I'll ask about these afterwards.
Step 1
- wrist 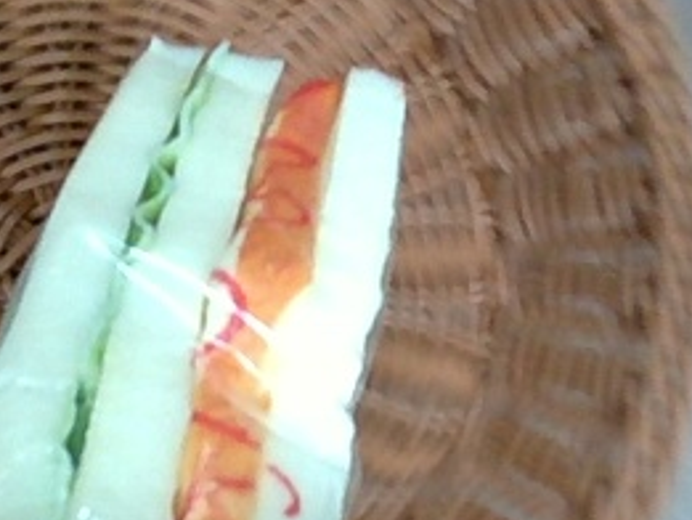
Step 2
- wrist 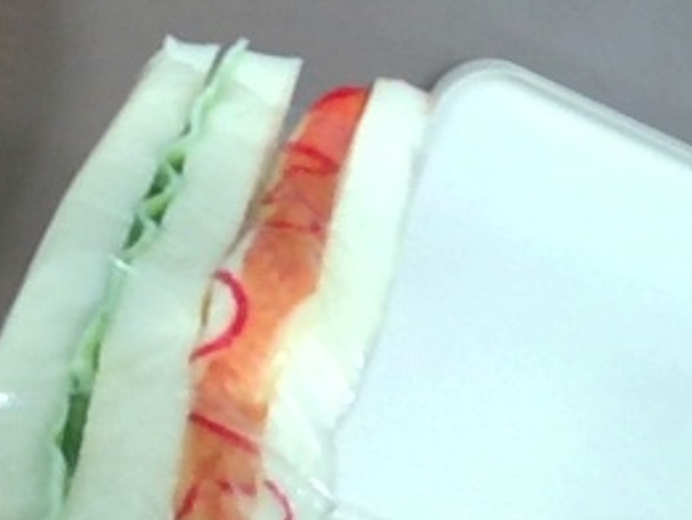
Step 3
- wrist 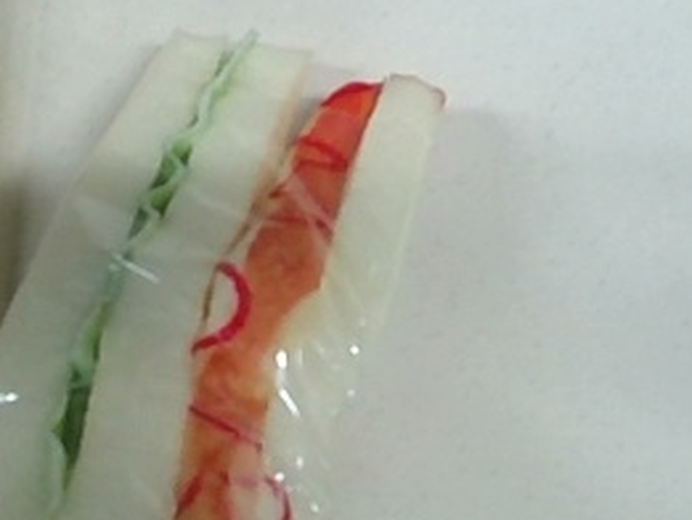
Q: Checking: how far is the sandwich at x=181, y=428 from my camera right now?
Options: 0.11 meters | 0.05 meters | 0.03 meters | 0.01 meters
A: 0.11 meters
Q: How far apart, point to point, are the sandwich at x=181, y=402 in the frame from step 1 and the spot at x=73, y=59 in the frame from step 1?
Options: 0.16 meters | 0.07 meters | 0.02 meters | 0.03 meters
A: 0.16 meters
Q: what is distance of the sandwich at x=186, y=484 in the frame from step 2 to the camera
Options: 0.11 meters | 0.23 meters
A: 0.11 meters
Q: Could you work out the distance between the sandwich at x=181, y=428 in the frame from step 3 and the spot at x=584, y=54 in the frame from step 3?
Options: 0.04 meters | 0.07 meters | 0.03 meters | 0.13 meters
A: 0.13 meters
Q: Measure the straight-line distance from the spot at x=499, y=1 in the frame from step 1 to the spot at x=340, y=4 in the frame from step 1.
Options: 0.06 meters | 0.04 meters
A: 0.04 meters
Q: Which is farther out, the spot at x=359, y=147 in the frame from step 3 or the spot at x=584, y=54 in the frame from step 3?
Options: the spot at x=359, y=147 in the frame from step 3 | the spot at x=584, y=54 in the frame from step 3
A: the spot at x=584, y=54 in the frame from step 3
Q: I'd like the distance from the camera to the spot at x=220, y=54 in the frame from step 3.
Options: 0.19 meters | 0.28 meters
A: 0.19 meters
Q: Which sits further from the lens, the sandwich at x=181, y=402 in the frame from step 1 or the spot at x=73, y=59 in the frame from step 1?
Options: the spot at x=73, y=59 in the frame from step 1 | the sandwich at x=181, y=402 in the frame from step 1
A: the spot at x=73, y=59 in the frame from step 1
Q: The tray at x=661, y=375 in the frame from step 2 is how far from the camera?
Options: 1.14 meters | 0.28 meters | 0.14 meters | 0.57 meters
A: 0.57 meters
